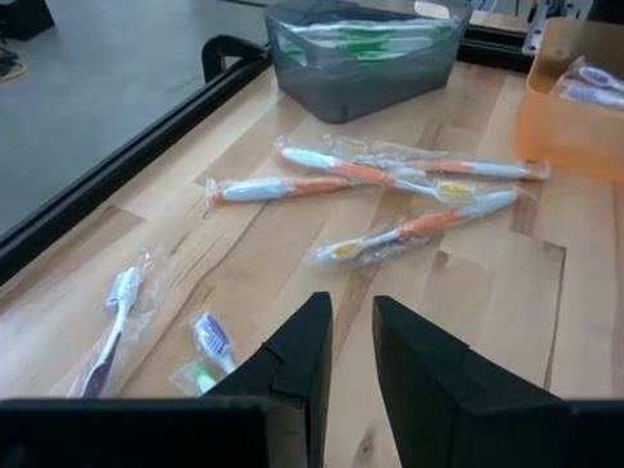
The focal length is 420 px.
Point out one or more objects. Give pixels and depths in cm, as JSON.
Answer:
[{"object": "dark grey bin", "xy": [368, 59], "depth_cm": 42.1}]

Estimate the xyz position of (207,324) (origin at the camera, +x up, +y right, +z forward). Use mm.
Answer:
(-56, -65, 259)

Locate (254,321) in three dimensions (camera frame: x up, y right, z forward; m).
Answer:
(-0.058, -0.038, 0.277)

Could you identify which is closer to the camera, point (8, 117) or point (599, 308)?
point (599, 308)

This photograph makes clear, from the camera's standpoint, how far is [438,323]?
27.4 centimetres

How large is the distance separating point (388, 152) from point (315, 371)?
35.0cm

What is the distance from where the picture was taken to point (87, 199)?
13.83 inches

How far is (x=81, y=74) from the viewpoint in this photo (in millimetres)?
2383

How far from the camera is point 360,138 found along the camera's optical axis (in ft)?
1.366

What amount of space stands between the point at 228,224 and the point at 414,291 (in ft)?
0.506

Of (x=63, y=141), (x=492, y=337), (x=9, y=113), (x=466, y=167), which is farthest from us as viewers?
(x=9, y=113)

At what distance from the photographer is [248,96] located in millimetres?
478

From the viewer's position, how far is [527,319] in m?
0.274

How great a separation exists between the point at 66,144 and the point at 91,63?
83.0 centimetres

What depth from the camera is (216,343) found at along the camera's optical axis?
10.05 inches

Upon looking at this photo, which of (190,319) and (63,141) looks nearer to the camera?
(190,319)

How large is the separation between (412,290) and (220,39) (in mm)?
383

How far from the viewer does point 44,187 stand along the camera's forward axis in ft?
5.673
